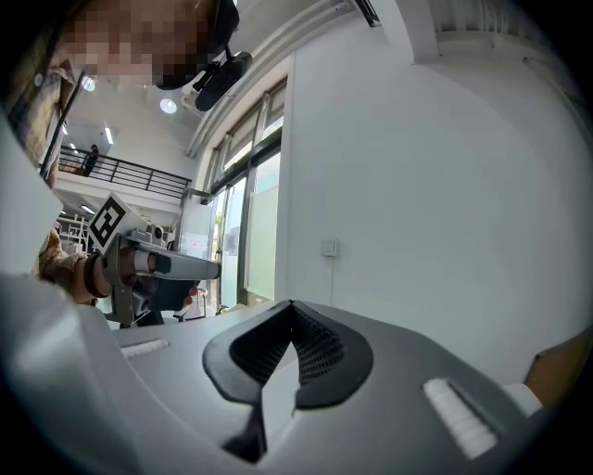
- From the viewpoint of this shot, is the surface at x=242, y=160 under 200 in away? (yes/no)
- yes
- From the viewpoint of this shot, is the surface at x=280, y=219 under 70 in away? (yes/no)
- yes
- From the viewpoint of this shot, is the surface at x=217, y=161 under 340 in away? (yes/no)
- yes
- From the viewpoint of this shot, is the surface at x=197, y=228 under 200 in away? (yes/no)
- yes
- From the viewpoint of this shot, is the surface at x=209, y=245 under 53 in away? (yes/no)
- no
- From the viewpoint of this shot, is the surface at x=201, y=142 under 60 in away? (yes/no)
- no
